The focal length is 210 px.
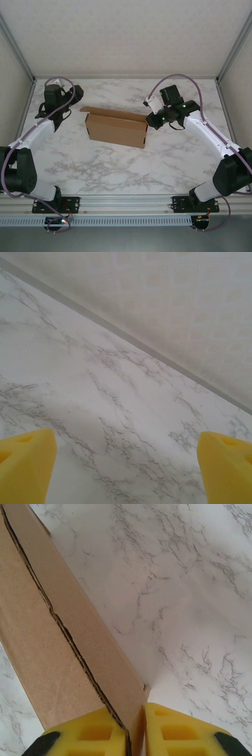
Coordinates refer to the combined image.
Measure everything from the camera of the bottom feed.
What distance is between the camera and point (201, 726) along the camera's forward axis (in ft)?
0.217

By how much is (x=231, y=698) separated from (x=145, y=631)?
0.134 meters

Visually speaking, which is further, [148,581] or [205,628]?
[148,581]

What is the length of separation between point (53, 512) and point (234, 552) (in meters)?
0.285

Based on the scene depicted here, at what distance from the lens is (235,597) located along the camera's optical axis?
264mm

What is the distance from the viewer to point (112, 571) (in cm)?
30.1

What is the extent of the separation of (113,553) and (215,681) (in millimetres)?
225

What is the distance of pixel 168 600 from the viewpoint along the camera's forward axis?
279 mm

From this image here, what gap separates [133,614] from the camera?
0.284 meters

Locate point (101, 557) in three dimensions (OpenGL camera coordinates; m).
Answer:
(-0.036, 0.107, -0.309)

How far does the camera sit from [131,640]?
0.913ft

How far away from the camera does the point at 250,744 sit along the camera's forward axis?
0.231 metres

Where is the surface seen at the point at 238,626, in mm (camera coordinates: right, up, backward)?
(145, 4, -257)

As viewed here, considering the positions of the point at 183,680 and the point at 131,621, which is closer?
the point at 183,680

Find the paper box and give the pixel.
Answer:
(37,624)

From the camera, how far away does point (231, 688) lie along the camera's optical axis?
0.246m

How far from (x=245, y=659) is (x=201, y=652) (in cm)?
5.4

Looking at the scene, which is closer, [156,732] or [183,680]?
[156,732]
